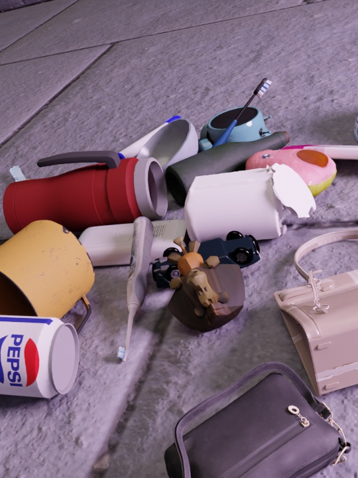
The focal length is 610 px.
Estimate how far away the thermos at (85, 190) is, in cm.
76.9
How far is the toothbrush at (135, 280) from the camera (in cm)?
62.0
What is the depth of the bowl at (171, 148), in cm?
84.5
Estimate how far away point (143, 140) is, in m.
0.966
